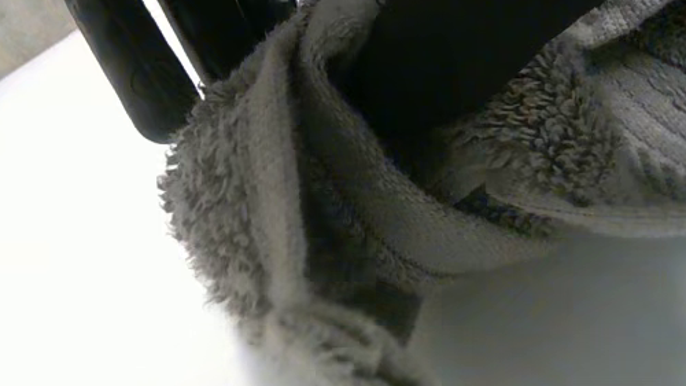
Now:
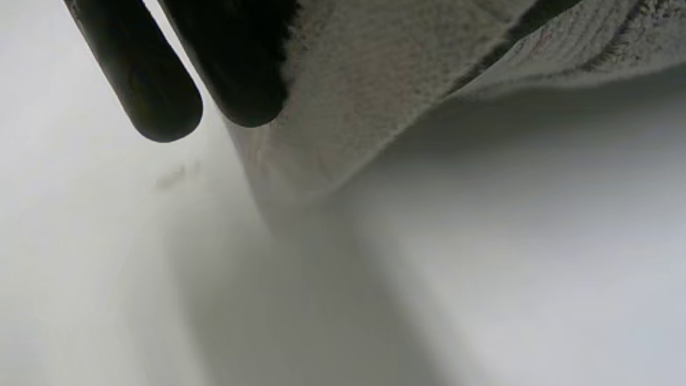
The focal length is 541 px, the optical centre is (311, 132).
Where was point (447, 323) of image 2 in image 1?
out of view
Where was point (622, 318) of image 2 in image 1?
out of view
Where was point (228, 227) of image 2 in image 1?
out of view
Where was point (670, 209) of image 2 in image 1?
out of view
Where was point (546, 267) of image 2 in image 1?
out of view
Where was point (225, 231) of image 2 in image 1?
out of view
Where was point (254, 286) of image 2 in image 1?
out of view
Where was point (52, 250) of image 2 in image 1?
out of view
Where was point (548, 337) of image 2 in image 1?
out of view
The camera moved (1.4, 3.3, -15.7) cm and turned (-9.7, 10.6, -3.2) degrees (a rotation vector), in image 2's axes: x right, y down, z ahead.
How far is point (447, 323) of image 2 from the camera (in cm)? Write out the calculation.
In image 1: out of view, so can't triangulate
Depth by eye ≈ 20.4 cm
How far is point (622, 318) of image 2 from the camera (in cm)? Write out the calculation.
In image 1: out of view, so can't triangulate
Depth by eye ≈ 18.8 cm
